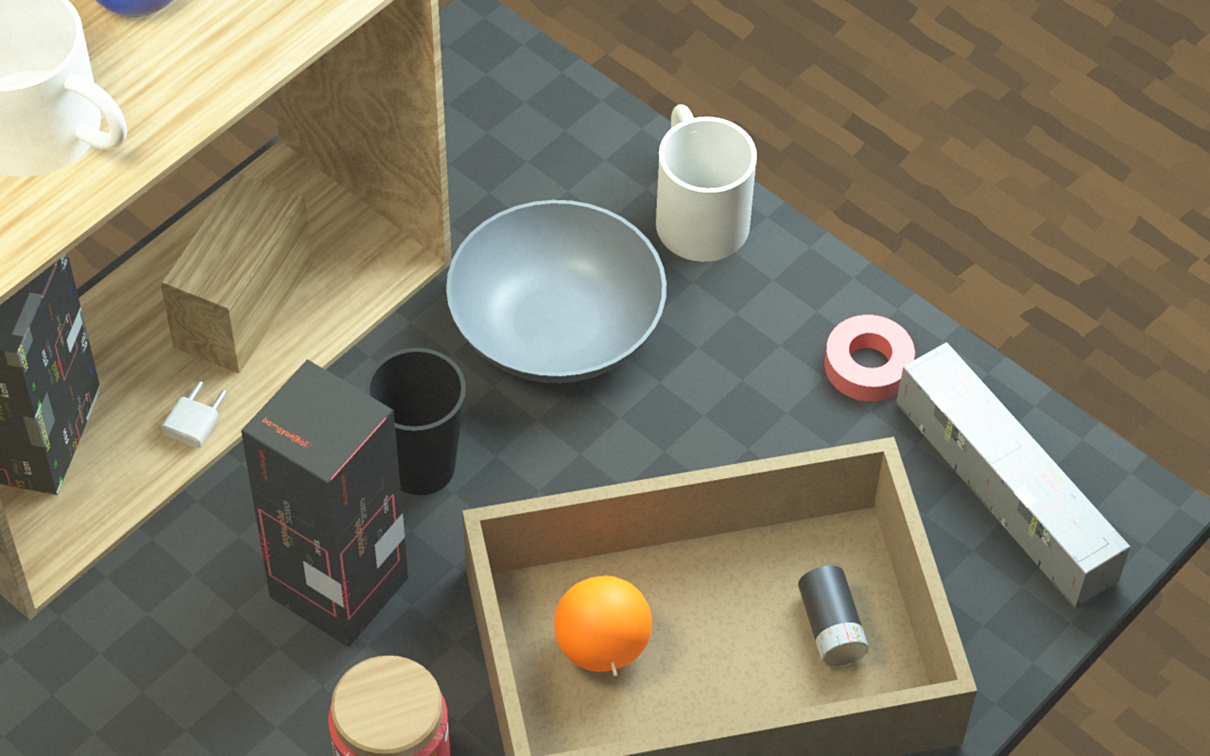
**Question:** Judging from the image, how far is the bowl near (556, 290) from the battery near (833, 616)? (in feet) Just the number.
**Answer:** 1.2

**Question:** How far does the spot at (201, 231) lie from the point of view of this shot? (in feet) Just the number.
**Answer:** 6.3

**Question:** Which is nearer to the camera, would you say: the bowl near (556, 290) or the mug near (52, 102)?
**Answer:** mug

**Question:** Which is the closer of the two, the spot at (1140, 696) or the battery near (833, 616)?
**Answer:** battery near (833, 616)

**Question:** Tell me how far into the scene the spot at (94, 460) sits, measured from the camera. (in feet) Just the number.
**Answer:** 6.2

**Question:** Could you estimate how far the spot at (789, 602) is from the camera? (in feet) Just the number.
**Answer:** 6.1

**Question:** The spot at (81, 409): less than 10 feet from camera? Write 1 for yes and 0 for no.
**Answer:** 1

